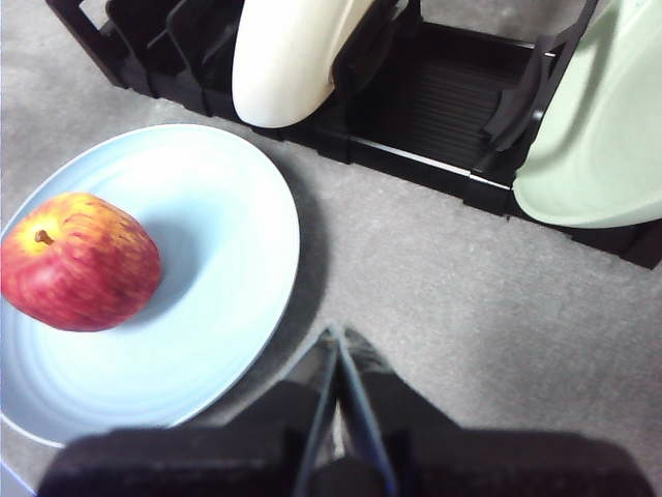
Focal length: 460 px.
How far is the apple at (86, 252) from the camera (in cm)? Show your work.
Actual size ≈ 6.6 cm
Opposite edges: (44, 323), (115, 206)
Size in pixels = √((115 − 44)² + (323 − 206)²) = 137 px
Distance from the camera = focal length × actual size / size in pixels = 460 × 6.6 / 137 = 22.2 cm
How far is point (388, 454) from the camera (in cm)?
7.1
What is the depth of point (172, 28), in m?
0.279
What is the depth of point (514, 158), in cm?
23.9
